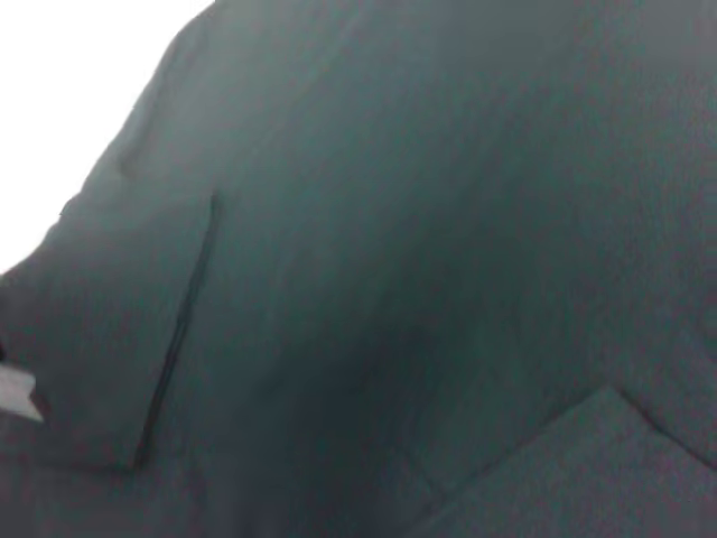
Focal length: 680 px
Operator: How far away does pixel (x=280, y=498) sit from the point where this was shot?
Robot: ~33.4 centimeters
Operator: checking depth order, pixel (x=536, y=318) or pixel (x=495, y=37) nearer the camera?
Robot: Pixel (x=536, y=318)
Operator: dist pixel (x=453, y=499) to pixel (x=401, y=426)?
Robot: ~4.3 centimeters
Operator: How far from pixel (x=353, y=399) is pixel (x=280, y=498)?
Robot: ~5.9 centimeters
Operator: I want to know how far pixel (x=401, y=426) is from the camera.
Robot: ~33.3 centimeters
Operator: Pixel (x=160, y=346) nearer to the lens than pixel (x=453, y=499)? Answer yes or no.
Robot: No
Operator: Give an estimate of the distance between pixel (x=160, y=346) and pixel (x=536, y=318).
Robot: ~21.3 centimeters
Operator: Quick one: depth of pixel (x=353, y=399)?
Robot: ~34.7 centimeters
